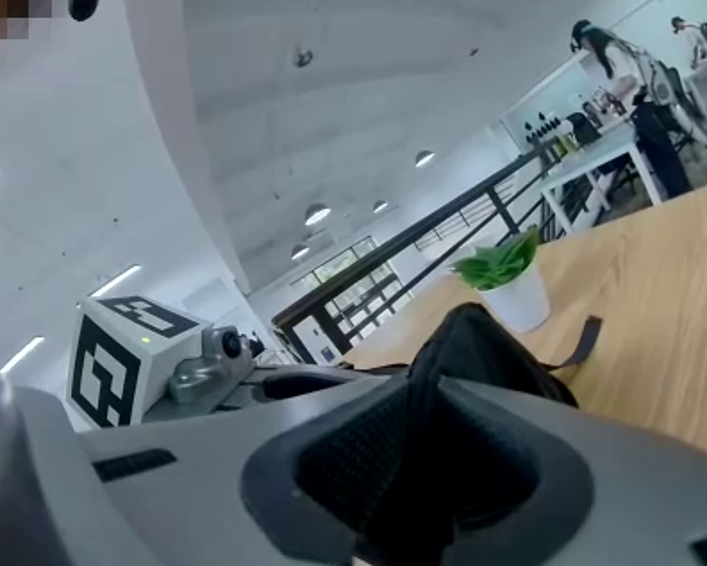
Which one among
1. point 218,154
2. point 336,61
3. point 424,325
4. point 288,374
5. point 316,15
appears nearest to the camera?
point 288,374

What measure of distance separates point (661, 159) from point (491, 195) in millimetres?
1288

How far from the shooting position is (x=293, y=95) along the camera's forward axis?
3433 millimetres

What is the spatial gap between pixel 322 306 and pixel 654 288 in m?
1.063

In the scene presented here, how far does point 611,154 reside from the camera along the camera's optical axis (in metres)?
1.080

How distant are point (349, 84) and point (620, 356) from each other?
4.801 meters

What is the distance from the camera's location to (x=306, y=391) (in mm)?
185

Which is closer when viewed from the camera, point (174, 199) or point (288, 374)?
point (288, 374)

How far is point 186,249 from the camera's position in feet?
15.527

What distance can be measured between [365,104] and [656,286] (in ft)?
17.487

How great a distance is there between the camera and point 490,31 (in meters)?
3.322

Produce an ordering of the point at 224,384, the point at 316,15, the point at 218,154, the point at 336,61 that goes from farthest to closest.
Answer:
the point at 218,154 → the point at 336,61 → the point at 316,15 → the point at 224,384

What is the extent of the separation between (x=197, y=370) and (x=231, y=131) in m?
4.382

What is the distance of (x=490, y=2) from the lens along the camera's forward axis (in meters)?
2.547

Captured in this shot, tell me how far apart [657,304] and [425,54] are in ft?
17.337

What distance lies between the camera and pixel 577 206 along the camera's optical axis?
85.07 inches

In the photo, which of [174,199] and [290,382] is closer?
[290,382]

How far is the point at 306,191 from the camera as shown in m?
5.678

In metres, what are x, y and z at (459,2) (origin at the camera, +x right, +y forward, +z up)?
(1.303, 2.492, 4.101)

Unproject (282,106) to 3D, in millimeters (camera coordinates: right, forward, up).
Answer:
(-1159, 3560, 2546)

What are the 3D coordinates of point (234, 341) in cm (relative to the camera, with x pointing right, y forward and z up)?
(-8.3, 19.0, -4.1)

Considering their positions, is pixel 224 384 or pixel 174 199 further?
pixel 174 199

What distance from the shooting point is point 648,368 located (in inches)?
6.36
